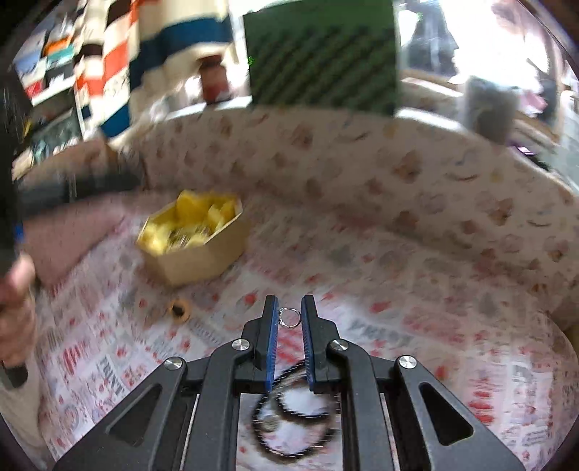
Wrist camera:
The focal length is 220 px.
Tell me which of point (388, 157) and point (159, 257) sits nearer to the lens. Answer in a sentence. Comparing point (388, 157) with point (159, 257), the nearer to the camera is point (159, 257).
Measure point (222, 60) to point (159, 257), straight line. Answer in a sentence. A straight line from point (222, 60) to point (159, 257) would be 33.6 centimeters long.
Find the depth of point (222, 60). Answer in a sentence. Point (222, 60) appears at a camera distance of 26.7 centimeters.
